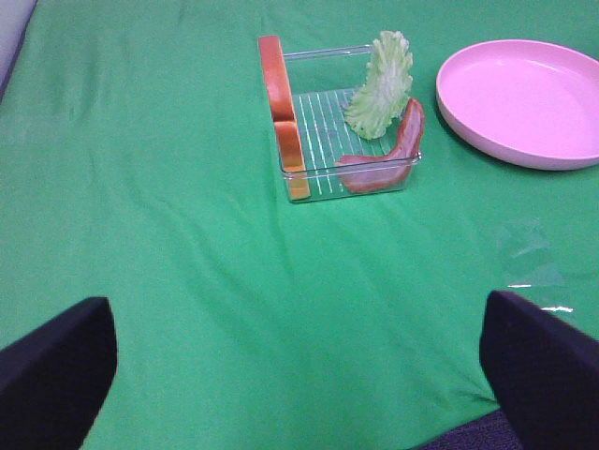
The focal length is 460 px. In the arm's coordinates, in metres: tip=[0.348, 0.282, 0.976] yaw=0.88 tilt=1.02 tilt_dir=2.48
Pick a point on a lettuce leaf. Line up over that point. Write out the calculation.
Lettuce leaf: at (380, 85)
Spot straight below the gripper: below the picture
Offset right in the picture ~ 0.085 m
Offset up in the picture ~ 0.348 m
Picture right, in the arm's axes = (cos(yaw), sin(yaw)) = (cos(0.88), sin(0.88)) = (0.637, 0.771)
Picture up, in the arm's axes = (-sin(yaw), cos(yaw)) = (-0.771, 0.637)
Move = offset right * picture right + offset up * picture up = 0.085 * (0.637, 0.771) + 0.348 * (-0.771, 0.637) = (-0.214, 0.287) m
Goal = tip + move = (0.348, 0.282) + (-0.214, 0.287) = (0.134, 0.569) m
Distance to move = sqrt((-0.214)**2 + 0.287**2) = 0.358 m
Lined up already (within 0.02 m)? 0.358 >= 0.02, so no
